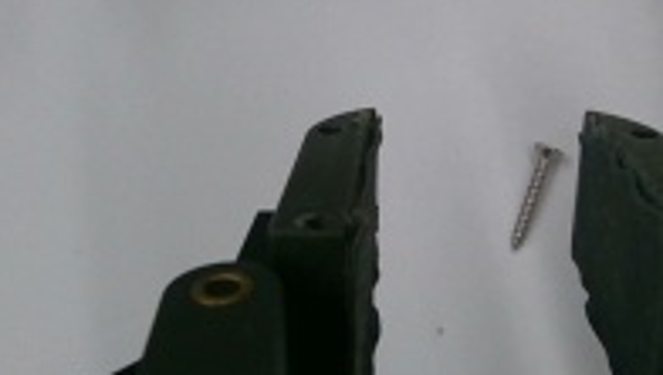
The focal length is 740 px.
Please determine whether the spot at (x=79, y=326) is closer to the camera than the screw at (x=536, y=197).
nope
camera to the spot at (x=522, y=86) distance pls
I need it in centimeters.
about 17.4 centimeters
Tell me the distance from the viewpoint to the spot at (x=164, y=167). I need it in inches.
about 7.9 inches
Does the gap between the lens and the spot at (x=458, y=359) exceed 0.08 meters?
yep
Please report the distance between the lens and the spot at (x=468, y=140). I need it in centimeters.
about 17.6 centimeters
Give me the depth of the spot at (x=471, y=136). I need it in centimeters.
about 17.6 centimeters
